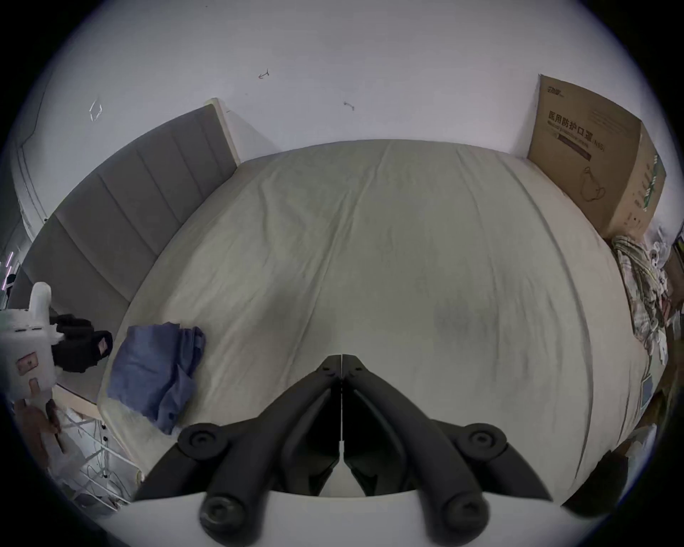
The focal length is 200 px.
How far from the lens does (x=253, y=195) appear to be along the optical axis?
542 millimetres

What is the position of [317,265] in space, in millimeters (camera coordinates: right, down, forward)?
(-41, -14, 331)

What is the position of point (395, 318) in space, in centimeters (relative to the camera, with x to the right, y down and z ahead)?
(7.0, 5.9, 25.5)

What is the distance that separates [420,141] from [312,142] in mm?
476

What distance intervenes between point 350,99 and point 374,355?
2.959 ft

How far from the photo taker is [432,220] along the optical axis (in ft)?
1.196

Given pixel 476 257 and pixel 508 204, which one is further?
pixel 508 204

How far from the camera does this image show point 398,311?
0.261m

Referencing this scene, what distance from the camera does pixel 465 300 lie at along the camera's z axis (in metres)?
0.254

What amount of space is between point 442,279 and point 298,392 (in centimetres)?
27.2

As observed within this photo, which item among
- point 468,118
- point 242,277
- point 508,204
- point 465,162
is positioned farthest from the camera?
point 468,118

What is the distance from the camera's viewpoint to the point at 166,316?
306 mm

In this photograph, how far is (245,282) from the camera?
33.0cm

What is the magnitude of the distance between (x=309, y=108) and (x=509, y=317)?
3.154 ft

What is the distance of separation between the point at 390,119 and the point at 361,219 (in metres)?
0.637

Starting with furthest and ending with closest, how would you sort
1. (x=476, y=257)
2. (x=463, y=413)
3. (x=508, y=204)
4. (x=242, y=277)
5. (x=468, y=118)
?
(x=468, y=118) → (x=508, y=204) → (x=242, y=277) → (x=476, y=257) → (x=463, y=413)

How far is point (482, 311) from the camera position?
23.9 cm

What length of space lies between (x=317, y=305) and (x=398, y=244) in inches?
6.71

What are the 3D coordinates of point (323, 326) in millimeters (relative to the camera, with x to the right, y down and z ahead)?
(-24, 70, 262)

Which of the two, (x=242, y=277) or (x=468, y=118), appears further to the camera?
(x=468, y=118)

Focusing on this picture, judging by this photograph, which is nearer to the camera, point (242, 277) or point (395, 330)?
point (395, 330)

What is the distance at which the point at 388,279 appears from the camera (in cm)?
29.5

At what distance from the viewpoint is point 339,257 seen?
0.334 metres
